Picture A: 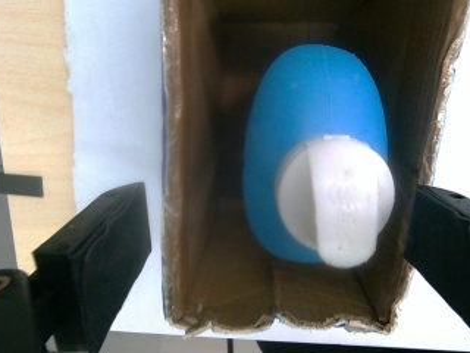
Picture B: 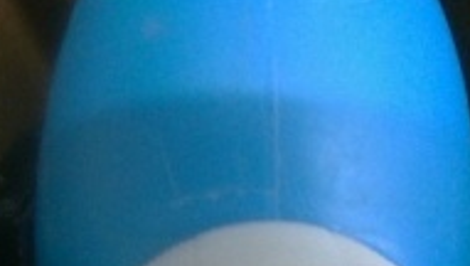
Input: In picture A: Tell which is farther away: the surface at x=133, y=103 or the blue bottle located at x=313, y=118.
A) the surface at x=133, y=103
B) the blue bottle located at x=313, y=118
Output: A)
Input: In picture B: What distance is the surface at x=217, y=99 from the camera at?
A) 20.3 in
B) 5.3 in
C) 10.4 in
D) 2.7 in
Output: D)
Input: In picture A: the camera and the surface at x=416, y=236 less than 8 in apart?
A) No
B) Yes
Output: B)
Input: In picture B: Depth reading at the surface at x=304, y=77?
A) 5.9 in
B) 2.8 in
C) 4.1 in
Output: B)
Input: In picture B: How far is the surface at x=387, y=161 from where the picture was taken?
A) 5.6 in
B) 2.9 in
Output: B)
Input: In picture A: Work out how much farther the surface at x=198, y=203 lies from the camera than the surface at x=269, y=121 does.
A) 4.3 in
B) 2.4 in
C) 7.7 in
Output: B)
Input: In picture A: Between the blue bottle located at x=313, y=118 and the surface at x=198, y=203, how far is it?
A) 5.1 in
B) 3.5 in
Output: B)
